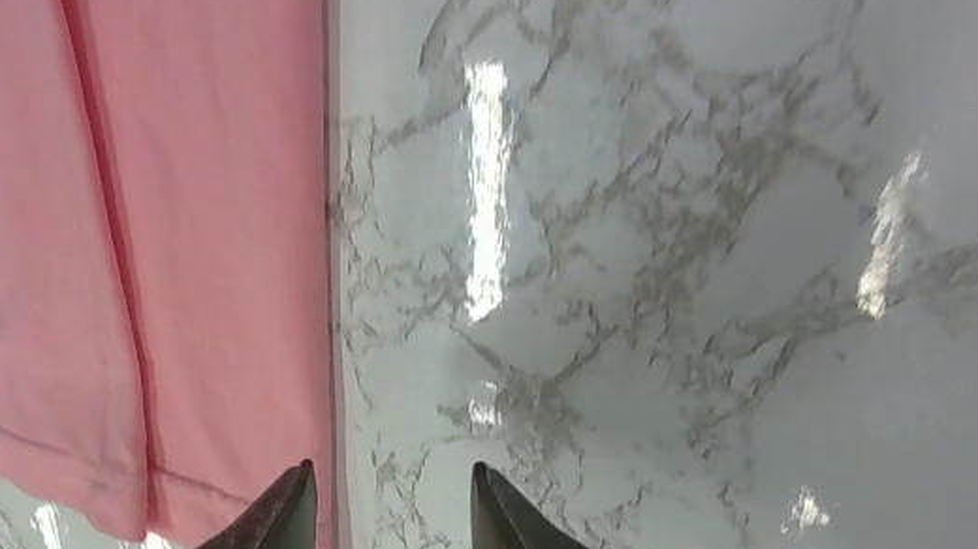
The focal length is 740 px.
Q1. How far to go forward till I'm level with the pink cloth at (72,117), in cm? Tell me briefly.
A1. Close to 9.9 centimetres.

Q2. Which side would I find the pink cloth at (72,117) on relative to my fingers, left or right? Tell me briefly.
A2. The answer is left.

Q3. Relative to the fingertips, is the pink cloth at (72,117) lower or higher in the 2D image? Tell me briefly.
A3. The pink cloth at (72,117) is higher in the 2D image.

